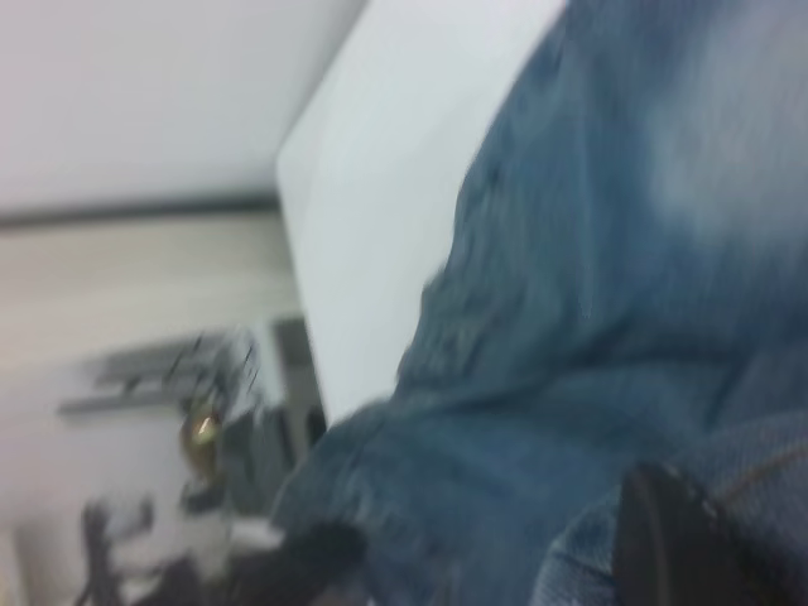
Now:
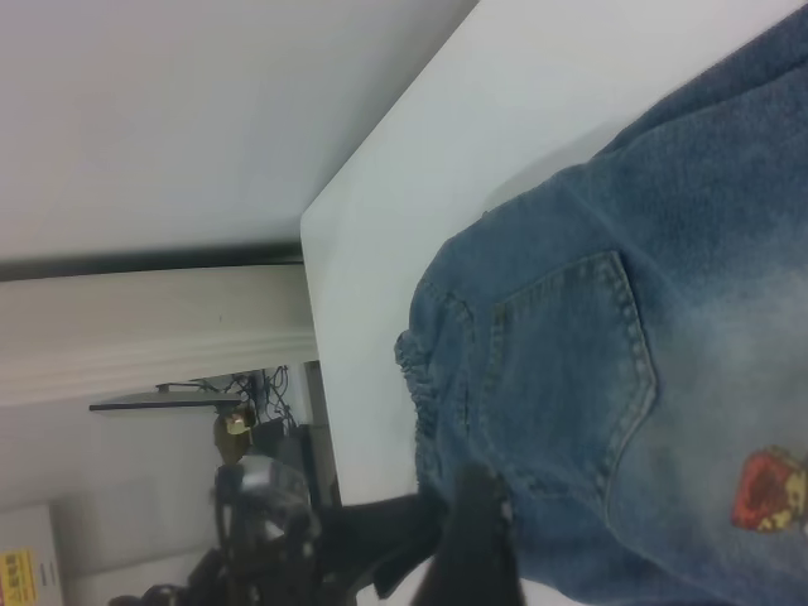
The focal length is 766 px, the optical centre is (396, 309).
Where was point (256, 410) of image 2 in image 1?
[224, 411]
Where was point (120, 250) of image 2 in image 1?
[98, 203]
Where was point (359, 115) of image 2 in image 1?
[335, 28]
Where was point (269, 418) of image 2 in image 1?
[238, 414]
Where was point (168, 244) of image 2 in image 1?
[145, 195]
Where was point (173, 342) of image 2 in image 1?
[157, 290]
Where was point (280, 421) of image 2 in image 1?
[250, 414]
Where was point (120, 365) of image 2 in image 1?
[106, 313]
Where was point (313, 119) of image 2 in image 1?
[292, 32]
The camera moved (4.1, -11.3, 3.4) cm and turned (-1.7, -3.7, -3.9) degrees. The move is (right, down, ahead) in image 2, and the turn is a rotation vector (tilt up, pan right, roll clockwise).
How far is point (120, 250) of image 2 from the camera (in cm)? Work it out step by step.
Same point in image 1: (98, 203)
Lens distortion: small
Without the rotation = (98, 203) rotated by (1.7, 3.7, 3.9) degrees = (161, 164)
Disparity in y = 164 - 250 = -86 px
Pixels from centre = 164 - 309 = -145 px
Depth = (focal length * move down - pixels from centre * move ahead) / disparity = (766 * (-11.3) - (-145) * 3.4) / (-86) = (-8655.8 - (-493)) / (-86) = -8162.8 / (-86) = 94.9 cm
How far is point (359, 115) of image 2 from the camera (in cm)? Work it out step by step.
Same point in image 1: (335, 28)
Lens distortion: small
Without the rotation = (335, 28) rotated by (1.7, 3.7, 3.9) degrees = (404, 1)
Disparity in y = 1 - 115 = -114 px
Pixels from centre = 1 - 309 = -308 px
Depth = (focal length * move down - pixels from centre * move ahead) / disparity = (766 * (-11.3) - (-308) * 3.4) / (-114) = (-8655.8 - (-1047.2)) / (-114) = -7608.6 / (-114) = 66.7 cm
